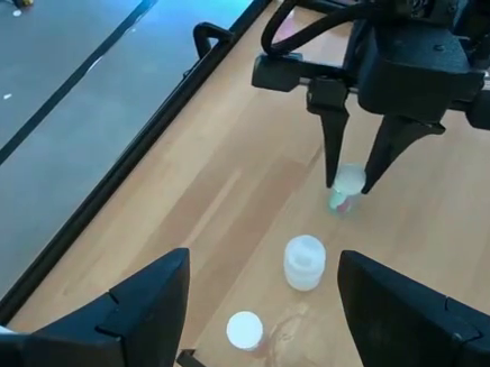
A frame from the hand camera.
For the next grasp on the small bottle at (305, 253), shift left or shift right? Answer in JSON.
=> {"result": "right"}
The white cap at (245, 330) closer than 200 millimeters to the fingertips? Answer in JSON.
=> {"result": true}
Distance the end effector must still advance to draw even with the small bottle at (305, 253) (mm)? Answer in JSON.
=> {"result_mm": 154}
